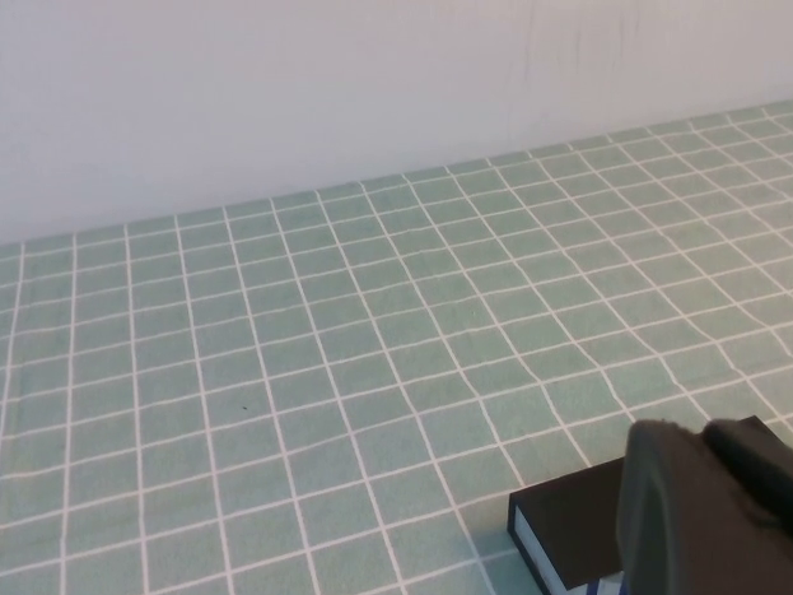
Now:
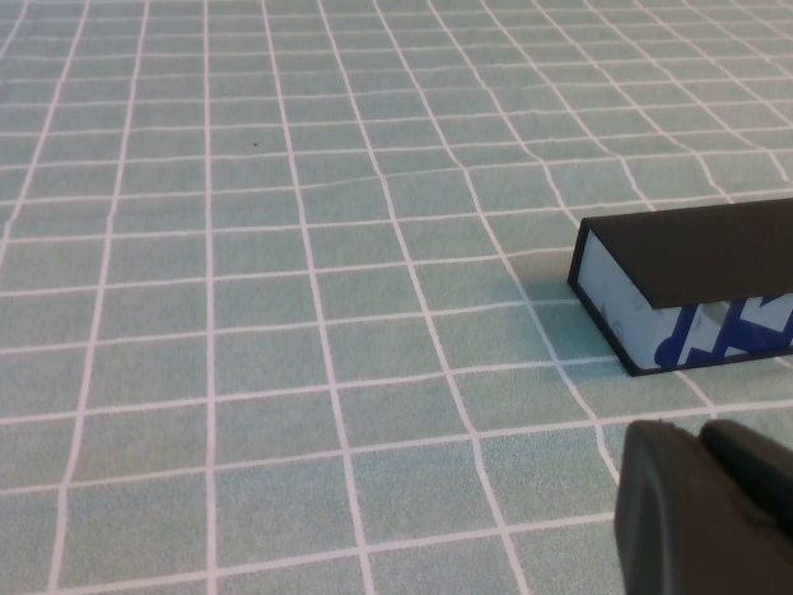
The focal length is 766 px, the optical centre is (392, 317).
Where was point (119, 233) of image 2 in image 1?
[150, 534]
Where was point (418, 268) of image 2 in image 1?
[390, 532]
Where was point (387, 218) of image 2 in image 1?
[360, 478]
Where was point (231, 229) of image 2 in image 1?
[237, 513]
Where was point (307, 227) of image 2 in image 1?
[298, 499]
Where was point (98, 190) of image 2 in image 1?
[126, 485]
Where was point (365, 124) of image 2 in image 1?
[331, 367]
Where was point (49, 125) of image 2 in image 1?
[70, 413]
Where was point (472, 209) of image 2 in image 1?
[427, 457]
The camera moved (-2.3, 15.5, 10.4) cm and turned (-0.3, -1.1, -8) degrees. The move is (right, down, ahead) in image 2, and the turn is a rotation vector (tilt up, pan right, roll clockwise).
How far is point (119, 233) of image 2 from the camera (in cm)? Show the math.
Same point in image 1: (150, 534)
Lens distortion: small
With the camera's turn undone = (150, 534) rotated by (0.3, 1.1, 8) degrees = (139, 494)
Parallax in y = 494 - 233 = 261 px
Pixels from centre = 494 - 317 = 177 px
Depth = (focal length * move down - pixels from centre * move ahead) / parallax = (766 * 15.5 - 177 * 10.4) / 261 = (11873 - 1840.8) / 261 = 10032.2 / 261 = 38.4 cm
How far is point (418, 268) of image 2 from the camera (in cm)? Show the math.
Same point in image 1: (390, 532)
Lens distortion: small
With the camera's turn undone = (390, 532) rotated by (0.3, 1.1, 8) degrees = (375, 526)
Parallax in y = 526 - 268 = 258 px
Pixels from centre = 526 - 317 = 209 px
Depth = (focal length * move down - pixels from centre * move ahead) / parallax = (766 * 15.5 - 209 * 10.4) / 258 = (11873 - 2173.6) / 258 = 9699.4 / 258 = 37.6 cm
